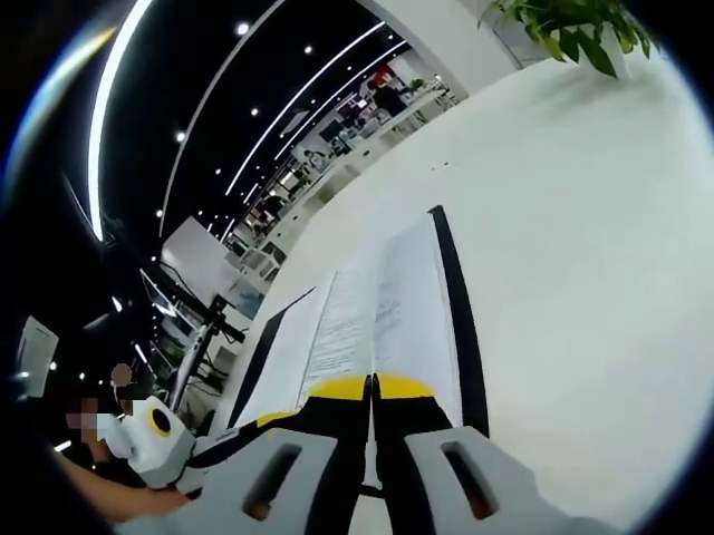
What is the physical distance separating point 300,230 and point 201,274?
283.8 centimetres

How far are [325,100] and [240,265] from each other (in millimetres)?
4830

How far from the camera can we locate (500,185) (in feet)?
0.762

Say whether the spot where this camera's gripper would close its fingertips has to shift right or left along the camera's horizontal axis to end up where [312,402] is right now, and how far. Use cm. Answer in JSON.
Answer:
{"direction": "left", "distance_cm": 2.4}

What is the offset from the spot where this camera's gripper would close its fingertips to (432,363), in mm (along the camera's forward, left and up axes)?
(27, -42, -2)

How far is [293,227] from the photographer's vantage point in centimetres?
270.4

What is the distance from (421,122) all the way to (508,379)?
16.016ft

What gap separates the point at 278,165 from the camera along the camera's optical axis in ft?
17.708

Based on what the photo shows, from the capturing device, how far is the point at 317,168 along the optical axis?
550.5 centimetres

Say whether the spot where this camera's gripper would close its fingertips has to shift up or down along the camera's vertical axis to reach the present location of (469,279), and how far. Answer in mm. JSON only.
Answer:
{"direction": "up", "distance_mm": 57}

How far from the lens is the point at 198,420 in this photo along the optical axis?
3.795ft

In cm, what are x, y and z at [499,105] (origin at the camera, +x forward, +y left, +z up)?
(40.5, -33.1, 42.1)

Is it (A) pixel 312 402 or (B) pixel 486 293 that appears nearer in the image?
(A) pixel 312 402

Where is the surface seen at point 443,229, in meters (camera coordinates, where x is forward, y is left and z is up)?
(0.261, -0.089, 0.052)

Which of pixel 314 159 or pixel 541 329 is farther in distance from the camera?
pixel 314 159

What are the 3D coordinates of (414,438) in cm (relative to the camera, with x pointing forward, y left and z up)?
(5.5, -1.4, -4.8)

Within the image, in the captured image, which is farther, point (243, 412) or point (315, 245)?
point (315, 245)

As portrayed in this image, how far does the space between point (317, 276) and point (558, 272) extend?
1.416 ft

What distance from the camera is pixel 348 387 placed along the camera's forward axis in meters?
0.090

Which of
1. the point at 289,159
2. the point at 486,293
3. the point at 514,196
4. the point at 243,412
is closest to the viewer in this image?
the point at 486,293

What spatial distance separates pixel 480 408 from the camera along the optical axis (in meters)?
0.113

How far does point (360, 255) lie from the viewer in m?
0.369

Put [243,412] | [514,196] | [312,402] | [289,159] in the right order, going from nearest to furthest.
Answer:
[312,402]
[514,196]
[243,412]
[289,159]

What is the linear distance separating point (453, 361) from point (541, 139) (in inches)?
12.25

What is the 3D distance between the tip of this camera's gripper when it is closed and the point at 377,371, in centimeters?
6.2

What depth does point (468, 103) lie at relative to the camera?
0.613 m

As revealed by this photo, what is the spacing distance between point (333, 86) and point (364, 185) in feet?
20.267
